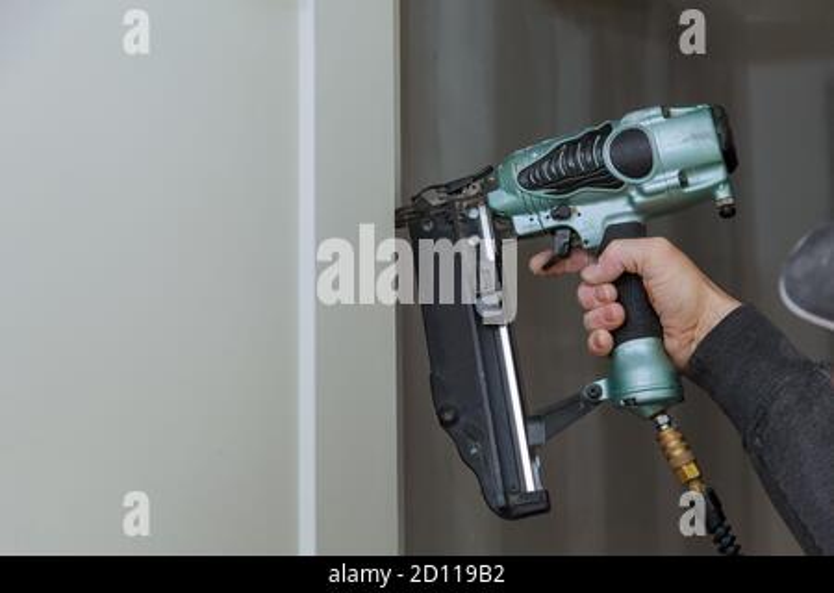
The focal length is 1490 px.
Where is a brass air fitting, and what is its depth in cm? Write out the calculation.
Location: (679, 454)
Edges: (657, 416), (697, 490)
Apparent span = √((697 − 657)² + (490 − 416)²) = 84 px
Physical span ≈ 6.6 cm
Depth = focal length × physical span ÷ apparent span = 1490 × 6.6 ÷ 84 = 117.1 cm
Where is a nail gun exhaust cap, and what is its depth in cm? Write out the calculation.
Location: (725, 138)
Edges: (716, 106), (732, 171)
Apparent span = √((732 − 716)² + (171 − 106)²) = 67 px
Physical span ≈ 5.1 cm
Depth = focal length × physical span ÷ apparent span = 1490 × 5.1 ÷ 67 = 113.4 cm
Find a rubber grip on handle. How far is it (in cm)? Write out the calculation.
Location: (632, 291)
Edges: (619, 223), (638, 338)
Apparent span = √((638 − 619)² + (338 − 223)²) = 117 px
Physical span ≈ 9.2 cm
Depth = focal length × physical span ÷ apparent span = 1490 × 9.2 ÷ 117 = 117.2 cm
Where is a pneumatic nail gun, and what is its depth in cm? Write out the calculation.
Location: (575, 217)
Edges: (493, 510), (631, 113)
Apparent span = √((631 − 493)² + (510 − 113)²) = 420 px
Physical span ≈ 33.4 cm
Depth = focal length × physical span ÷ apparent span = 1490 × 33.4 ÷ 420 = 118.5 cm
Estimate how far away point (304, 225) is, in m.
1.267
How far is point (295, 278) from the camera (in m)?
1.272
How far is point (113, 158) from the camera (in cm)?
113.5
